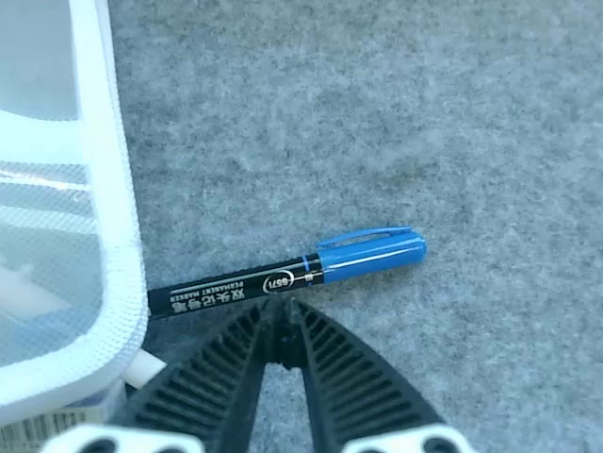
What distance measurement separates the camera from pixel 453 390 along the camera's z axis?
0.482 ft

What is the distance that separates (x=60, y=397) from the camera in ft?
0.361

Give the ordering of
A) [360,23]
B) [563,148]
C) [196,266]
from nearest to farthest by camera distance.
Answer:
[196,266], [563,148], [360,23]

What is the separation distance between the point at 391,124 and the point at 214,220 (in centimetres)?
8.5

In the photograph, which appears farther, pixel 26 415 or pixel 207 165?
pixel 207 165

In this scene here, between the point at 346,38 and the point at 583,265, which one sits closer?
the point at 583,265

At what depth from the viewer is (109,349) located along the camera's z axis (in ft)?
0.367

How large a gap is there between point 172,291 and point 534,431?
13.1 centimetres

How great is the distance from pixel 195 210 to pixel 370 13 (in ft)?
0.415

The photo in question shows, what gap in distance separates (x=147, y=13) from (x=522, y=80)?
0.176 m

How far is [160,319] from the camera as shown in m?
0.152

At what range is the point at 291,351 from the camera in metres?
0.114

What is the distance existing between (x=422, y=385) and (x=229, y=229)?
0.090m

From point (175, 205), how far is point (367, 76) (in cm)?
10.1

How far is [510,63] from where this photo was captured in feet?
0.640

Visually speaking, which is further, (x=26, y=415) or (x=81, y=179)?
(x=81, y=179)

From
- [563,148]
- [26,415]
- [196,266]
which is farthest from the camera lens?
[563,148]

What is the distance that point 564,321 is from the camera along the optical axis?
0.155m

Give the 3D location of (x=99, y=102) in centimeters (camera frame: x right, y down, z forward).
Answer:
(-6.8, -4.0, 13.6)

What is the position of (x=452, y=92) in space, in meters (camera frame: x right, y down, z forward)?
(0.062, -0.060, 0.189)

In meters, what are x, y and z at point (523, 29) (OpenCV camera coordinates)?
(0.100, -0.094, 0.203)

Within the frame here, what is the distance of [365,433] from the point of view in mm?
79

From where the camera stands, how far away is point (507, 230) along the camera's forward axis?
166 millimetres
